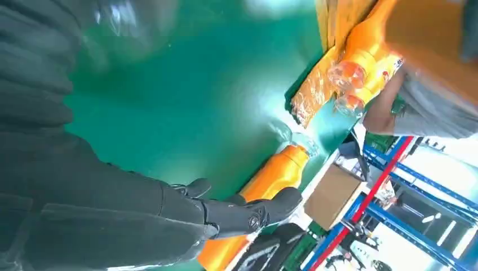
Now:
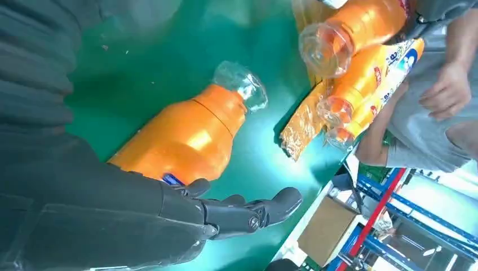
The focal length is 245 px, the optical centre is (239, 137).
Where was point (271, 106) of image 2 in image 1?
[282, 72]
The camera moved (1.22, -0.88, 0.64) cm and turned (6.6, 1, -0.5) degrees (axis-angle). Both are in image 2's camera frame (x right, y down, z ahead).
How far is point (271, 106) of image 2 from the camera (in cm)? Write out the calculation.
Match in image 1: (282, 72)
Lens distortion: small
With the camera's turn undone = (282, 72) rotated by (-6.6, -1, 0.5) degrees = (277, 102)
Disparity in x = 277 − 271 = 6 px, too small to triangulate
Estimated depth ≈ 39.3 cm
